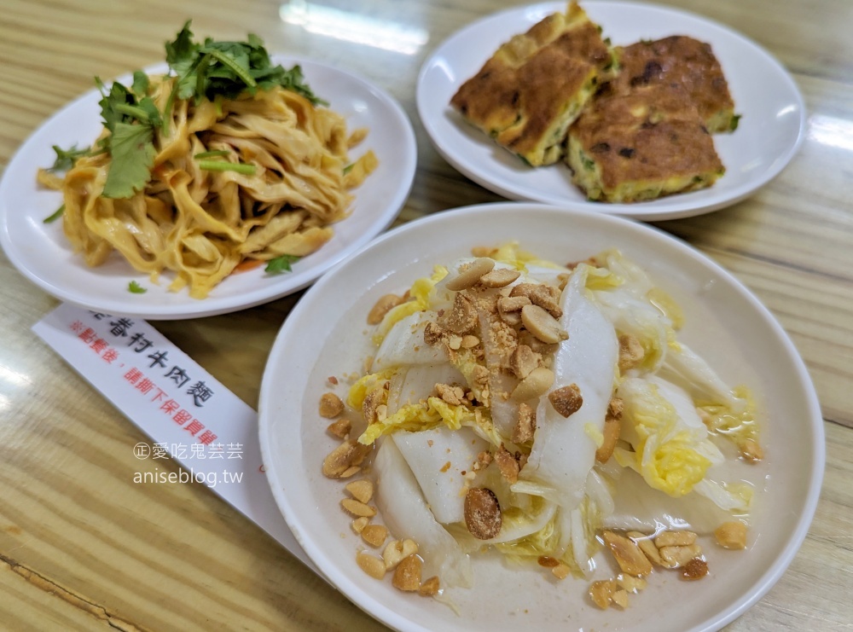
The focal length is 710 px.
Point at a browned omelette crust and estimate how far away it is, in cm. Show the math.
Pixel: (642, 145)
Edge pixels: (569, 142), (712, 145)
Span in pixels = √((712 - 569)² + (145 - 142)²) = 143 px
True span ≈ 5.9 cm
Distance = focal length · true span / span in pixels = 710 · 5.9 / 143 = 29.3 cm
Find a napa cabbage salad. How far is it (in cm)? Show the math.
Pixel: (542, 424)
Edge pixels: (348, 390), (757, 458)
Span in pixels = √((757 - 348)² + (458 - 390)²) = 415 px
True span ≈ 11.8 cm
Distance = focal length · true span / span in pixels = 710 · 11.8 / 415 = 20.2 cm
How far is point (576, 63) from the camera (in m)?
0.309
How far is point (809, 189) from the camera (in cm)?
32.0
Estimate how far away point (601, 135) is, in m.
0.298
